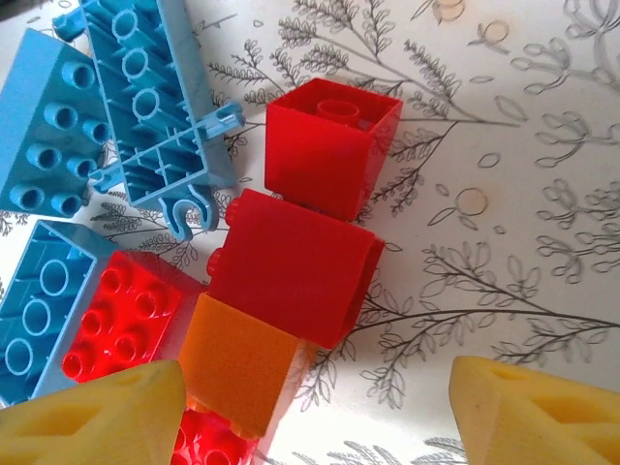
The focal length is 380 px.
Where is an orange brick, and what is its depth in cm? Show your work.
Pixel: (237, 363)
Endpoints: (210, 410), (254, 319)
Span in pixels = √((254 - 210)² + (410 - 319)²) = 101 px
Actual span ≈ 2.8 cm
Distance = focal length × actual span / span in pixels = 380 × 2.8 / 101 = 10.5 cm
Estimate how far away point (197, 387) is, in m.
0.10
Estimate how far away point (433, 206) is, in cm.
12.0
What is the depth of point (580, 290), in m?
0.11
